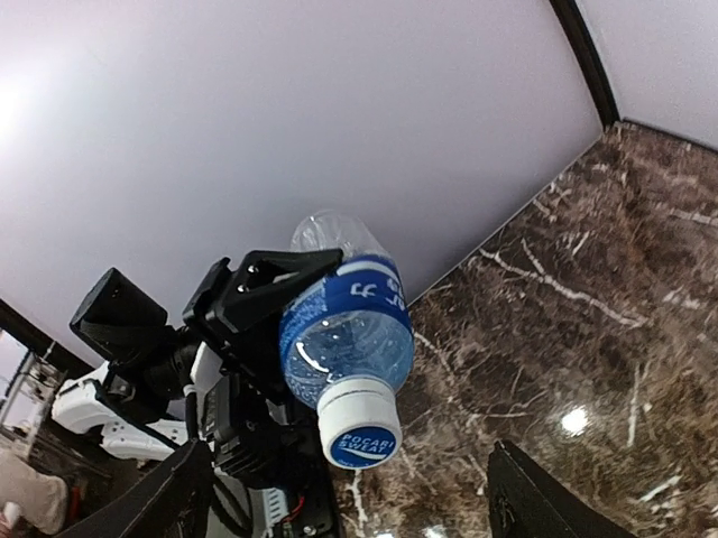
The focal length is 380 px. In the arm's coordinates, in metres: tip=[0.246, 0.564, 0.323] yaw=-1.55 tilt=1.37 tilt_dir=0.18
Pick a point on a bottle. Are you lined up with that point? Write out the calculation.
Bottle: at (344, 331)
Going straight down, the gripper lands at: (564, 536)
Offset right in the picture ≈ -0.017 m
Offset up in the picture ≈ 0.068 m
Picture right, in the arm's axes = (cos(yaw), sin(yaw)) = (cos(-1.55), sin(-1.55)) = (0.021, -1.000)
Picture up, in the arm's axes = (-sin(yaw), cos(yaw)) = (1.000, 0.021)
Move = offset right · picture right + offset up · picture up = -0.017 · (0.021, -1.000) + 0.068 · (1.000, 0.021) = (0.068, 0.018) m
Goal = tip + move = (0.246, 0.564) + (0.068, 0.018) = (0.314, 0.582) m
Distance to move = √(0.068² + 0.018²) = 0.070 m
Lined up (within 0.02 m)? 0.070 ≥ 0.02, so no
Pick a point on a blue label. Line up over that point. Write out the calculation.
Blue label: at (362, 447)
Going straight down, the gripper lands at: (564, 536)
Offset right in the picture ≈ -0.017 m
Offset up in the picture ≈ 0.019 m
Picture right, in the arm's axes = (cos(yaw), sin(yaw)) = (cos(-1.55), sin(-1.55)) = (0.021, -1.000)
Picture up, in the arm's axes = (-sin(yaw), cos(yaw)) = (1.000, 0.021)
Move = offset right · picture right + offset up · picture up = -0.017 · (0.021, -1.000) + 0.019 · (1.000, 0.021) = (0.019, 0.017) m
Goal = tip + move = (0.246, 0.564) + (0.019, 0.017) = (0.265, 0.581) m
Distance to move = √(0.019² + 0.017²) = 0.025 m
Lined up before moving (within 0.02 m)? 0.025 ≥ 0.02, so no
